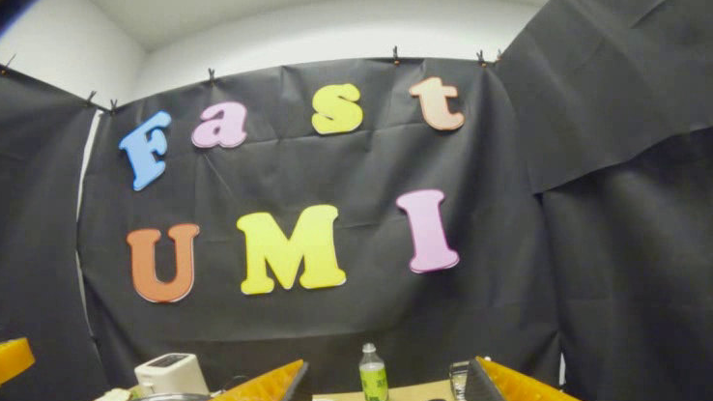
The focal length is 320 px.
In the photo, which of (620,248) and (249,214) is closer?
(620,248)

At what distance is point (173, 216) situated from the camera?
1.017m

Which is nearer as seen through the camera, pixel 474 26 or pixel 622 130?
pixel 622 130

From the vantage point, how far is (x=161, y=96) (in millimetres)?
1162

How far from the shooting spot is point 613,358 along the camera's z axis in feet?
1.716

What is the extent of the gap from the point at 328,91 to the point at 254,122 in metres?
0.331

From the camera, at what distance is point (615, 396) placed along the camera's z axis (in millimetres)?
453

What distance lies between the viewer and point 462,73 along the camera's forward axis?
1.235m

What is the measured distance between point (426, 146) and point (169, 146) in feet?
3.333

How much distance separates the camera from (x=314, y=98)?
121.4 centimetres

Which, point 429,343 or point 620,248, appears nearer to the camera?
point 620,248

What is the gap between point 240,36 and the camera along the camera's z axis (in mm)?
1394

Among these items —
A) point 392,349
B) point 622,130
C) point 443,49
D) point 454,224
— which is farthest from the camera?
point 443,49

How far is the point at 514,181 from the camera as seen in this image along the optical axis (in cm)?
103.1

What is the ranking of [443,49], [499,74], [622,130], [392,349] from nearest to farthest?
[622,130] < [392,349] < [499,74] < [443,49]

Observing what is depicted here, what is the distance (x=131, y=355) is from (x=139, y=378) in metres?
0.415

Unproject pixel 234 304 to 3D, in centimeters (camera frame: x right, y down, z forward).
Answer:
(-42.0, 38.1, 93.7)

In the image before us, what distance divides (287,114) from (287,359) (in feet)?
3.354

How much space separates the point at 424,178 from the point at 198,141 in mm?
891

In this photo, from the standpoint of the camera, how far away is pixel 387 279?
3.181ft

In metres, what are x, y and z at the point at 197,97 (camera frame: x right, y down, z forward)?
(-0.703, -0.543, 1.189)

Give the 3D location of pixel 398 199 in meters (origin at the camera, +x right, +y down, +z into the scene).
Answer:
(0.143, -0.005, 1.058)

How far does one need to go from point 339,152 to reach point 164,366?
3.173 feet
